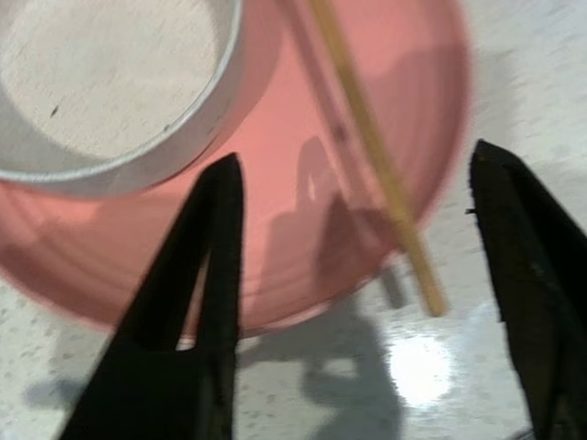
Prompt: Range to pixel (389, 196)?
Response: 210 mm from the camera.

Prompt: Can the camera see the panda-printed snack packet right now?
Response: Nope.

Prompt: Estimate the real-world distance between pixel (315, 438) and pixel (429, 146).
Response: Around 114 mm.

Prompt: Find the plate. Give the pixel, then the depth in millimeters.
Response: (363, 164), 223 mm

